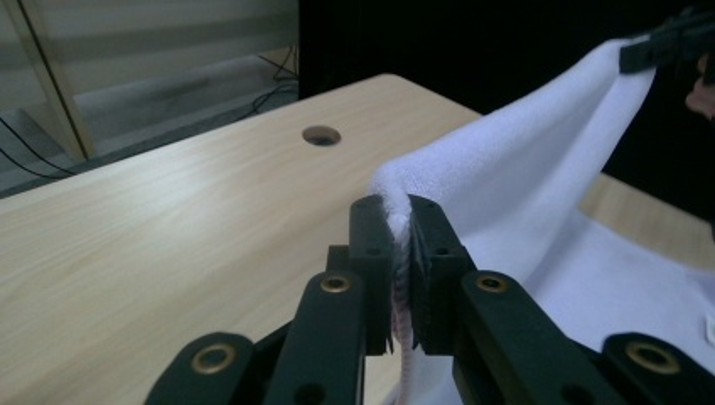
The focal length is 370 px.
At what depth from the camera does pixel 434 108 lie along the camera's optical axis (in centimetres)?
56.8

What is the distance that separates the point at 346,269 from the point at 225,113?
68.28 inches

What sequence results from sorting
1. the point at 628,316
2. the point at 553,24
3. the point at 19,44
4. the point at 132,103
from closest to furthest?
the point at 628,316
the point at 553,24
the point at 19,44
the point at 132,103

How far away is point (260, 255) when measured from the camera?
30.9 centimetres

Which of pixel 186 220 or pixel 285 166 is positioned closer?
pixel 186 220

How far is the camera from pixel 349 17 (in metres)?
1.144

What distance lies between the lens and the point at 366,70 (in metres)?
1.185

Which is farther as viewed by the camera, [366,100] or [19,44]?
[19,44]

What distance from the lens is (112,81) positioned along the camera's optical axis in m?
1.249

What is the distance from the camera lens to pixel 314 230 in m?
0.340

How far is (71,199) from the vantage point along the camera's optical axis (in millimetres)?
325

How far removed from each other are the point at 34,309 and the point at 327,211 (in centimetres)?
23.2

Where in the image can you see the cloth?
(540, 178)

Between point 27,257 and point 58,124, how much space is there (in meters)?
1.195

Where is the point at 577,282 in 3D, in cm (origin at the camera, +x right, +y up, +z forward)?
(20.5, -7.5, 34.0)

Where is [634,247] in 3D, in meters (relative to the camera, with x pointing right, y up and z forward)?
(0.297, -0.048, 0.389)

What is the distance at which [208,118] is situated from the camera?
1.605 m

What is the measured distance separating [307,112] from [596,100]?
341 mm
